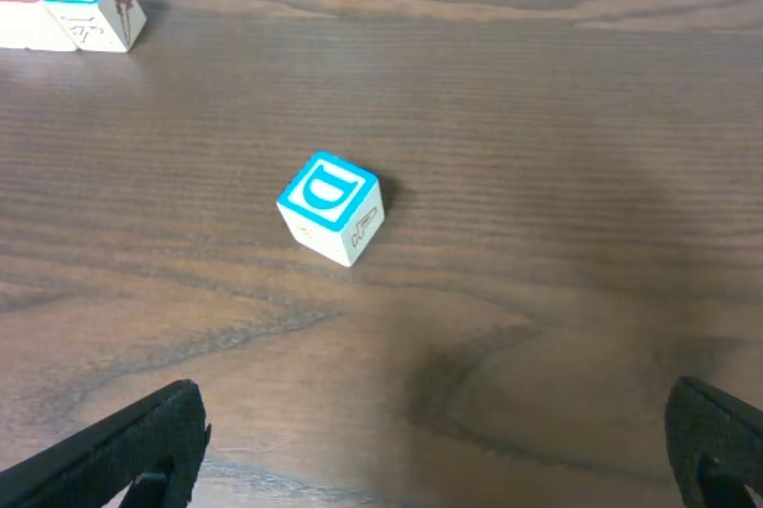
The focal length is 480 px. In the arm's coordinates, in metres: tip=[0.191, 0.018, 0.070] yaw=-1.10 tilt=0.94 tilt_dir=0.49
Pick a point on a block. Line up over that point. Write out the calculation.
Block: pixel (330, 205)
Spot straight below the gripper: (431, 456)
Error right in the image ≈ -0.037 m
Error up in the image ≈ 0.082 m
Image right, in the arm's axes = (cos(yaw), sin(yaw)) = (cos(-1.10), sin(-1.10)) = (0.454, -0.891)
Image up, in the arm's axes = (-sin(yaw), cos(yaw)) = (0.891, 0.454)
Move = error right × image right + error up × image up = -0.037 × (0.454, -0.891) + 0.082 × (0.891, 0.454) = (0.056, 0.070) m
Goal = tip + move = (0.191, 0.018) + (0.056, 0.070) = (0.247, 0.088) m
Distance to move = √(0.056² + 0.070²) = 0.090 m
Lined up before moving (within 0.02 m)? 0.090 ≥ 0.02, so no
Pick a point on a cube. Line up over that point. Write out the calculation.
Cube: pixel (10, 22)
Spot straight below the gripper: (431, 456)
Error right in the image ≈ -0.224 m
Error up in the image ≈ 0.206 m
Image right, in the arm's axes = (cos(yaw), sin(yaw)) = (cos(-1.10), sin(-1.10)) = (0.454, -0.891)
Image up, in the arm's axes = (-sin(yaw), cos(yaw)) = (0.891, 0.454)
Move = error right × image right + error up × image up = -0.224 × (0.454, -0.891) + 0.206 × (0.891, 0.454) = (0.082, 0.293) m
Goal = tip + move = (0.191, 0.018) + (0.082, 0.293) = (0.273, 0.311) m
Distance to move = √(0.082² + 0.293²) = 0.304 m
Lined up before moving (within 0.02 m)? 0.304 ≥ 0.02, so no
